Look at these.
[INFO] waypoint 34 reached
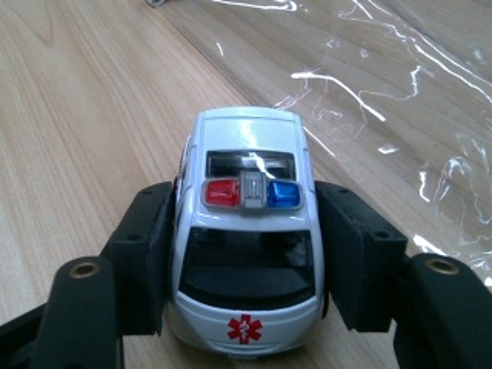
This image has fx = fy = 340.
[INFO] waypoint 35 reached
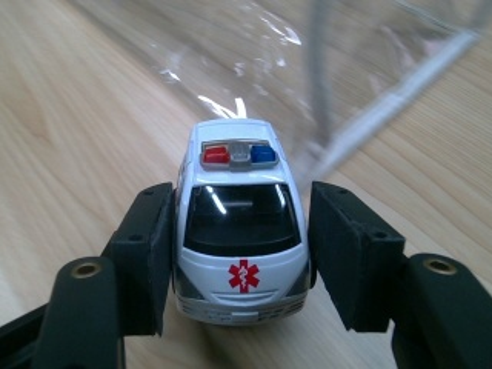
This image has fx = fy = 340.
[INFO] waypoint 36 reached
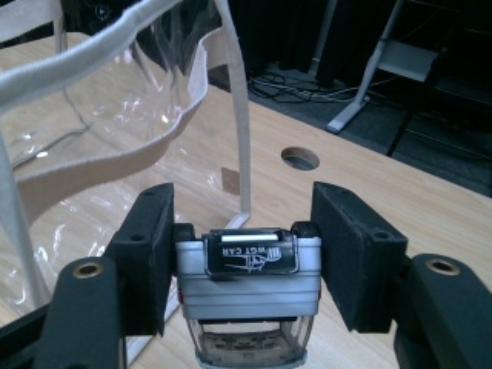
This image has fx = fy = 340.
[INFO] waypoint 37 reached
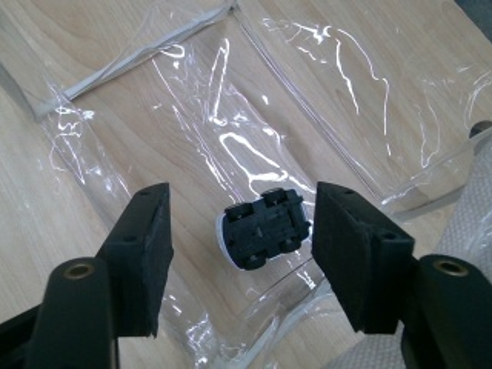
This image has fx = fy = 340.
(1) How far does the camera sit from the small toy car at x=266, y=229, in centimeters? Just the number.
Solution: 21.8
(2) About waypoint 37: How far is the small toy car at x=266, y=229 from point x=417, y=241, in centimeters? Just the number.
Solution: 14.7
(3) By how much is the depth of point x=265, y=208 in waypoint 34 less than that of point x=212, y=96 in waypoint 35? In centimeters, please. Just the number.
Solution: 10.1
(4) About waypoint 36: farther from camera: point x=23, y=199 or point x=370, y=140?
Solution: point x=370, y=140
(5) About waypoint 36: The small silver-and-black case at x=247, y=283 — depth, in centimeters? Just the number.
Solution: 8.8
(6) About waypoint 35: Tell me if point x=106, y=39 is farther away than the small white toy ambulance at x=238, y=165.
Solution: Yep.
